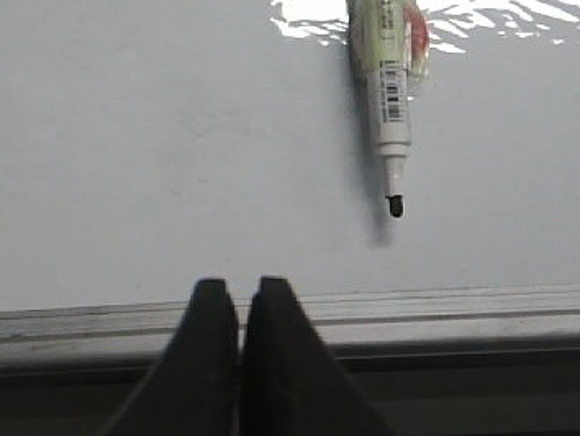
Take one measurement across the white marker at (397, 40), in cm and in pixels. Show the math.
Real span ≈ 3.1 cm
Edge pixels: (354, 50), (426, 34)
Span in pixels = √((426 − 354)² + (50 − 34)²) = 74 px
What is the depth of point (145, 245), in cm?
30.1
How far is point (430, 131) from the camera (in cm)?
31.6
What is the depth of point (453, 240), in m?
0.301
